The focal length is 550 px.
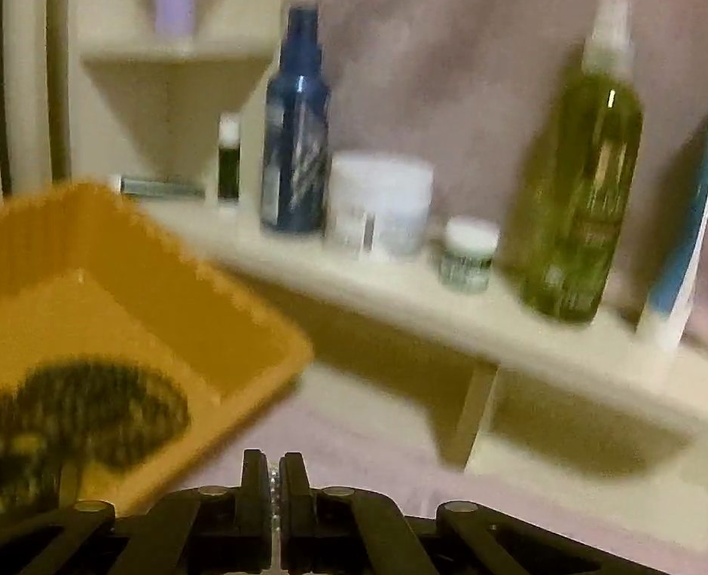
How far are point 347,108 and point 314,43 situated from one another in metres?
0.052

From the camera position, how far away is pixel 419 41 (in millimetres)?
330

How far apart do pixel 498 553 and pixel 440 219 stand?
0.304 m

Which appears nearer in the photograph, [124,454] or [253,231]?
[124,454]

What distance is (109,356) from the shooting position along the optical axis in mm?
338

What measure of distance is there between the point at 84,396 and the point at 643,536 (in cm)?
34.2

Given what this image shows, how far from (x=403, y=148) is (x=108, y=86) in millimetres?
243

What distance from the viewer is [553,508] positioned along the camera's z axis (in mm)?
299

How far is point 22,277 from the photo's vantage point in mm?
337

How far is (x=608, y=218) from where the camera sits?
274mm

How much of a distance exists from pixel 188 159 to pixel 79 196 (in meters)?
0.132

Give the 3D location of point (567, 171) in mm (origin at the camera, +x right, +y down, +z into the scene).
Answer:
(113, -62, 276)

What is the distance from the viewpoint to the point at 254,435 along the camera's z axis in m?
0.330

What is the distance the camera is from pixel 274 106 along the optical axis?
0.342 metres

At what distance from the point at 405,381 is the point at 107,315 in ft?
0.726

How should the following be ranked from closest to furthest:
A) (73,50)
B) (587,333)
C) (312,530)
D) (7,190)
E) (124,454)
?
(312,530) → (124,454) → (587,333) → (73,50) → (7,190)

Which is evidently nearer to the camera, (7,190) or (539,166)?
(539,166)

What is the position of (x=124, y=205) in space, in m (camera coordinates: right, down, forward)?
(-0.157, -0.059, 0.362)

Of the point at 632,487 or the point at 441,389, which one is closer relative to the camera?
the point at 632,487

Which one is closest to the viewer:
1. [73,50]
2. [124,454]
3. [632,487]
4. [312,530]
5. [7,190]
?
[312,530]

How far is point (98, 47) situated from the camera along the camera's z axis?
0.358m

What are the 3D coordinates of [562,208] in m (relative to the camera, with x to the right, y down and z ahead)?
(0.111, -0.042, 0.281)

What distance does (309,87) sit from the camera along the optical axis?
0.337 m
